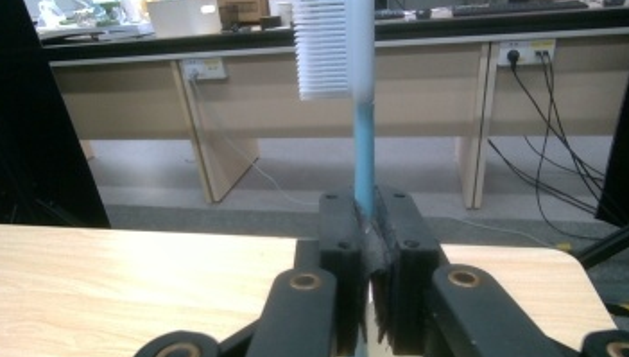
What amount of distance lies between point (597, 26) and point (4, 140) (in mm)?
1630

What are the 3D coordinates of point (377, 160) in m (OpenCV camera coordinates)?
(0.326, -0.091, 2.014)

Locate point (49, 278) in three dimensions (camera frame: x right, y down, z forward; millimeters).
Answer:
(-291, 110, 427)

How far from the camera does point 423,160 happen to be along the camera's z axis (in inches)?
77.36

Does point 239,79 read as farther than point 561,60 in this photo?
Yes

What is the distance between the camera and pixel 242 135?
158.9 cm

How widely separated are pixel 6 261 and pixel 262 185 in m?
1.418

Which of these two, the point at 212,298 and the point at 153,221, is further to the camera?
the point at 153,221

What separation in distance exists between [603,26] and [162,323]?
1.027m

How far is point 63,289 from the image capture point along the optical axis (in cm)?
40.8

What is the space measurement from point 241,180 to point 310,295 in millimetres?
1914

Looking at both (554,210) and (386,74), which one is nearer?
(386,74)

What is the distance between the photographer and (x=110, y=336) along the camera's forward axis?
1.133 ft

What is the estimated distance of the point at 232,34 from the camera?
972 mm

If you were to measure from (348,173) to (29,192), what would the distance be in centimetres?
127.1

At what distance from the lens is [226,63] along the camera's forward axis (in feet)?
4.791

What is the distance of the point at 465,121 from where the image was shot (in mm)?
1381

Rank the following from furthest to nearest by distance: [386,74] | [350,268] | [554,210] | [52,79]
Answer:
1. [554,210]
2. [386,74]
3. [52,79]
4. [350,268]

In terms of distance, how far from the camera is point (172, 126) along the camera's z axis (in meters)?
1.612

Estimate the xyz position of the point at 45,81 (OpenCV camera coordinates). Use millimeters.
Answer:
(-758, -272, 1121)

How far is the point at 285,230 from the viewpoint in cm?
152.2

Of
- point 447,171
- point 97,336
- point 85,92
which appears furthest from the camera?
point 447,171

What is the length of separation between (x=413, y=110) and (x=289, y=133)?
479 mm
